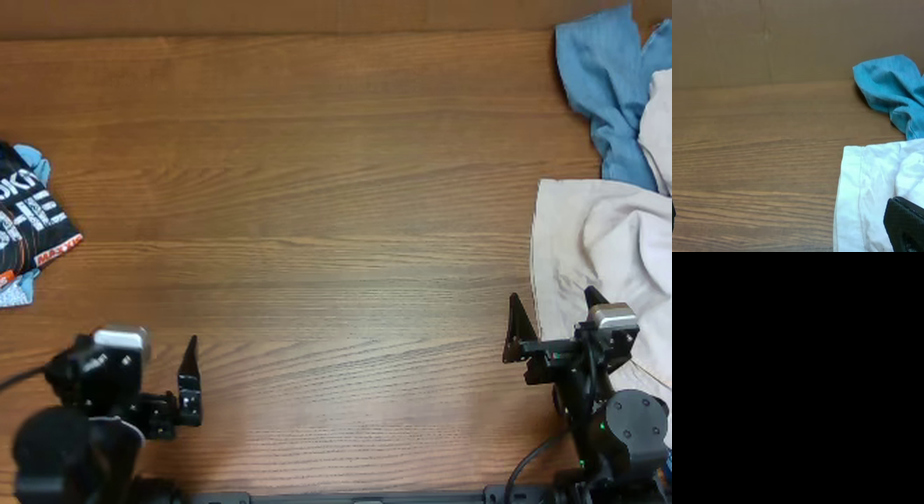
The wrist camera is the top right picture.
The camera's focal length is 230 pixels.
Along the direction of approach, how far does the beige garment at pixel (921, 183) lie ahead of the tips?
Answer:
around 104 millimetres
What is the Euclidean distance from the gripper fingertips to the blue garment at pixel (900, 87)?
Answer:
around 420 millimetres
I need to center on the beige garment at pixel (921, 183). Shift left or right?
Answer:
right
